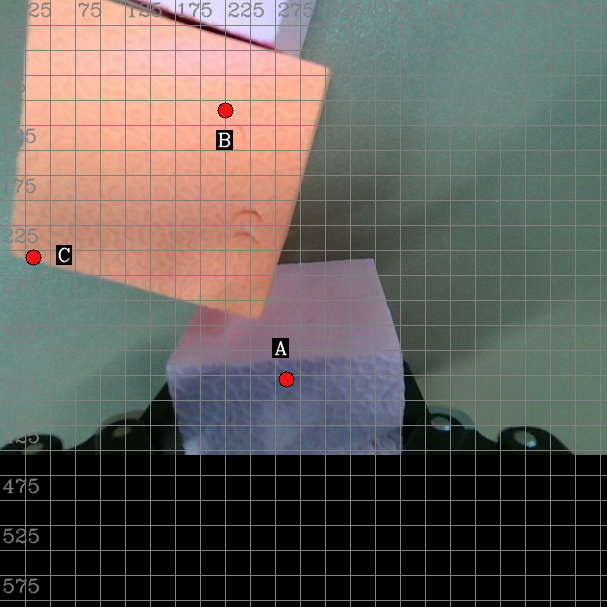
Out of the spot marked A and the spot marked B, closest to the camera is the spot marked B.
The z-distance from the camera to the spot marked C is 10.0 centimeters.
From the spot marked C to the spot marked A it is 6.7 centimeters.
